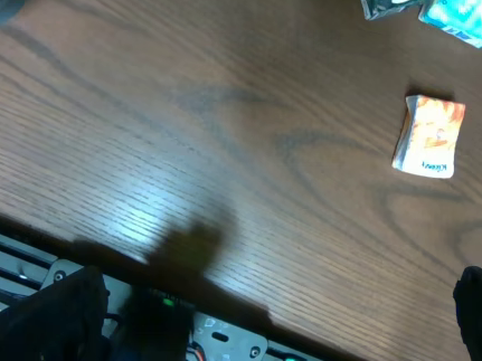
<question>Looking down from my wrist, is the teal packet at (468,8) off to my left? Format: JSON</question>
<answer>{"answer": false}</answer>
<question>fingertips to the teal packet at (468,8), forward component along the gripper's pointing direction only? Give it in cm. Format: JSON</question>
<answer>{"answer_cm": 29.6}</answer>
